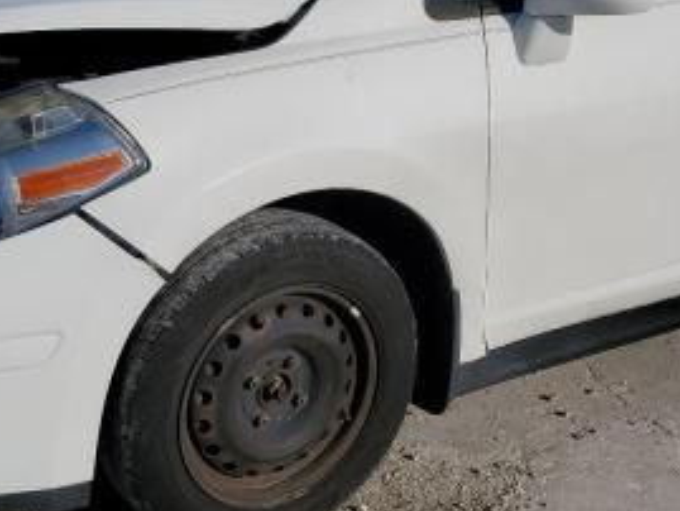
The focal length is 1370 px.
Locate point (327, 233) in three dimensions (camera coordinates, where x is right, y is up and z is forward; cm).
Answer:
(-3, 5, 284)

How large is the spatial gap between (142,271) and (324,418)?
2.08 ft

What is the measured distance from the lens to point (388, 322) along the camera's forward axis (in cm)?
301

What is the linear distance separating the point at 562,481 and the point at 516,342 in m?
0.39

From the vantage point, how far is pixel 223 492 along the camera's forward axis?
2.94 m

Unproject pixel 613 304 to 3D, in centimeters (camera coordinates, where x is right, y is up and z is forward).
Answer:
(69, -12, 343)

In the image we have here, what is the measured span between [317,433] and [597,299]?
2.71 feet

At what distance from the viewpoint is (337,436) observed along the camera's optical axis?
10.1 ft

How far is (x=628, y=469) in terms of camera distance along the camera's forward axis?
3.48 meters

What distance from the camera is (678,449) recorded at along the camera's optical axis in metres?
3.61

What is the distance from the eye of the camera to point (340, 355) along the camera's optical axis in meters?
2.99

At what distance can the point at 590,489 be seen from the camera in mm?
3377

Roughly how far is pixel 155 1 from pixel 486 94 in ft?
2.44

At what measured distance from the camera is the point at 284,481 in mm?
3025

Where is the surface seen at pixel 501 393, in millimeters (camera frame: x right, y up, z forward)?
(458, -389, 3876)

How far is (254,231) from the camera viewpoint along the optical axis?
274cm
